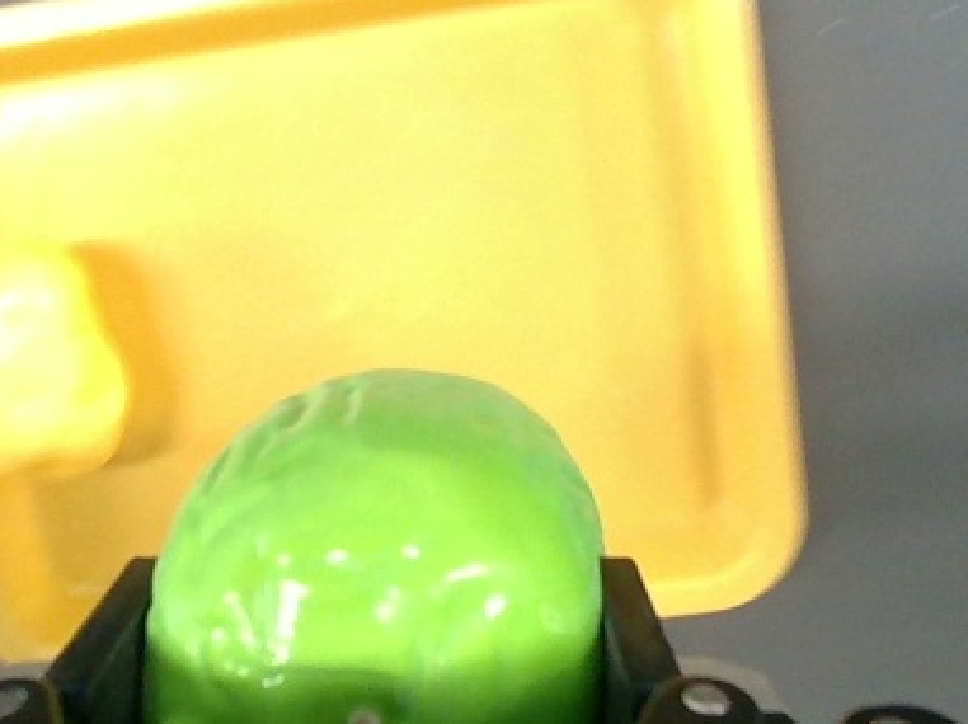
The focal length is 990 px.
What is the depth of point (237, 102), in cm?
38.1
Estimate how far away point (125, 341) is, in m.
0.40
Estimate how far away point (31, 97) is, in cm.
38.5
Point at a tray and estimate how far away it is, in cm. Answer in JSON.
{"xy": [448, 189], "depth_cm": 38.2}
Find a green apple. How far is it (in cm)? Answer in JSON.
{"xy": [369, 621], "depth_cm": 11.3}
